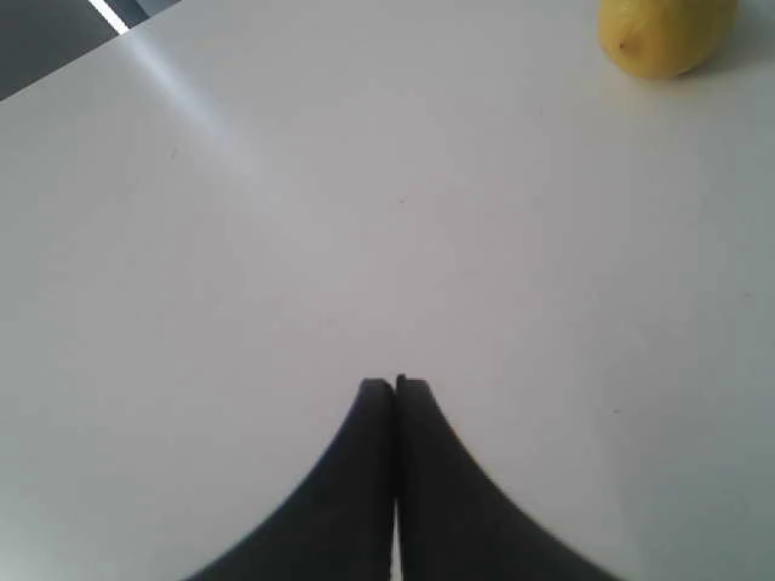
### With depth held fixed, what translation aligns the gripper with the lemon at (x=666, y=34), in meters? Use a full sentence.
Lining up the fingers on the lemon at (x=666, y=34) means moving them 0.119 m to the right and 0.073 m up.

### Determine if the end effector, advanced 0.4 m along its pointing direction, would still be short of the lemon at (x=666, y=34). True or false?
false

